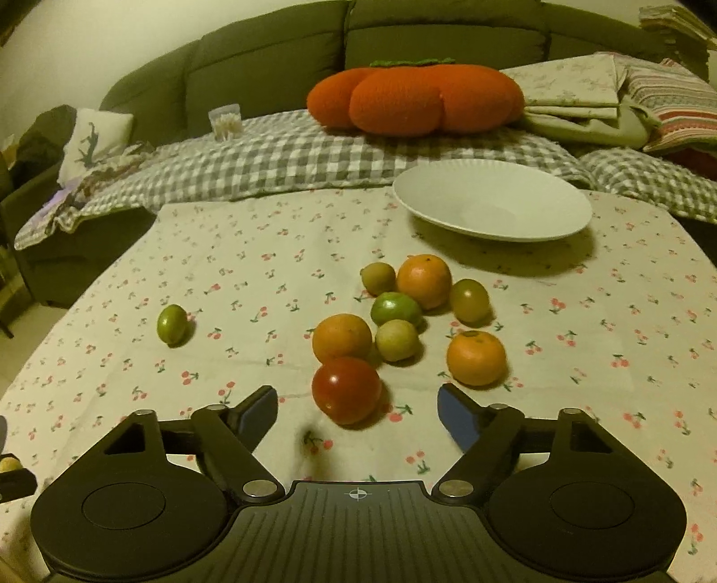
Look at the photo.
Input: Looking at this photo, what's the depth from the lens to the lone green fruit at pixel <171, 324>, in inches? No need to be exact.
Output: 10 inches
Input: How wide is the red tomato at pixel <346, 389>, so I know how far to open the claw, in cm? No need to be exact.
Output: 4 centimeters
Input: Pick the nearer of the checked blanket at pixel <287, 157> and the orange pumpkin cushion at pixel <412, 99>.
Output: The orange pumpkin cushion
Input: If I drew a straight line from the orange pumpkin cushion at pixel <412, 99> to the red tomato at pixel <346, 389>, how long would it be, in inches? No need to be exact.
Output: 15 inches
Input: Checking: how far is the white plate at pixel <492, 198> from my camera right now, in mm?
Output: 367 millimeters
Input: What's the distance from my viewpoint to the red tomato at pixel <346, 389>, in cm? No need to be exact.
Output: 17 centimeters
